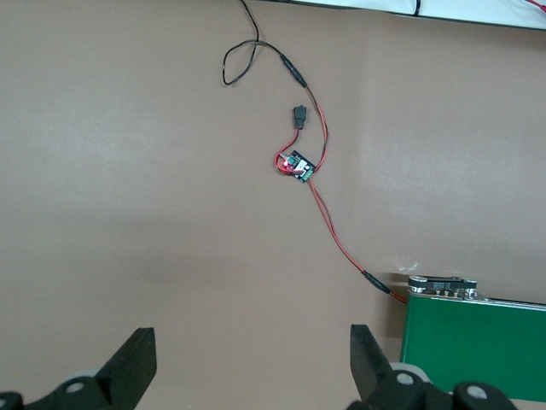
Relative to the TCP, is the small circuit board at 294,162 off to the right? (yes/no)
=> yes
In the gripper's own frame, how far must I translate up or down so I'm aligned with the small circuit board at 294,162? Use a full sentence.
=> The gripper's vertical error to the small circuit board at 294,162, expressed in its own frame, is 0.105 meters up.
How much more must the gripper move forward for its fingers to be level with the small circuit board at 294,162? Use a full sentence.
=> The small circuit board at 294,162 lies ahead of the gripper tips, along the gripper axis, by 0.411 meters.
